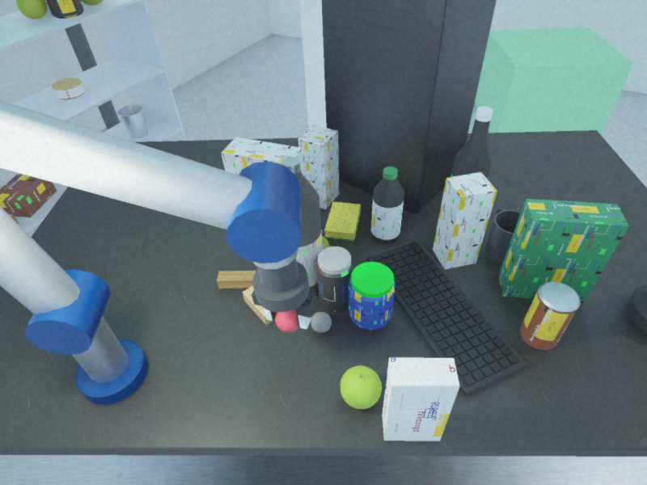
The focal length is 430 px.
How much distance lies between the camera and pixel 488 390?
74.4cm

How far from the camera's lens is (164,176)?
1.556 ft

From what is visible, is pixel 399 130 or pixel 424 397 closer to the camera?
pixel 424 397

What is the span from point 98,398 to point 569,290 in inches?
32.31

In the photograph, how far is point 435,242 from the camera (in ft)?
3.183

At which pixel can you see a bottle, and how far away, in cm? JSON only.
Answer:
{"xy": [387, 208], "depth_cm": 93.7}

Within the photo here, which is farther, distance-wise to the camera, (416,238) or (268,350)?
(416,238)

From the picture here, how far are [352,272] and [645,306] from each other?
1.823 ft

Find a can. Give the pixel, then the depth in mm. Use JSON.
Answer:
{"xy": [549, 315], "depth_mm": 731}

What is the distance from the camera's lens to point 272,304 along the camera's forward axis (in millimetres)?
612

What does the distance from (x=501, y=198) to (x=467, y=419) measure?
615 mm

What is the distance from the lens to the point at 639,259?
948mm

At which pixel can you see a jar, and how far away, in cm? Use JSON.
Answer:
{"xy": [371, 295], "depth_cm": 77.0}

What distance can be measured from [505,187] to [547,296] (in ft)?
1.617

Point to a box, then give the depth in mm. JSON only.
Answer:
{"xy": [418, 398], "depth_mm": 590}

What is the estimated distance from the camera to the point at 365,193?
45.48 inches

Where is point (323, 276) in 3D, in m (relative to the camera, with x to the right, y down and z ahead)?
(0.001, 0.062, 0.808)

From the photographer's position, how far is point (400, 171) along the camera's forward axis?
1039 millimetres

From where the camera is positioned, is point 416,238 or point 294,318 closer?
point 294,318

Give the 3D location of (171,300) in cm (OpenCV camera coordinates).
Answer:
(-32.0, 12.2, 91.6)

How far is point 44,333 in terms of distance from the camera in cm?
61.7
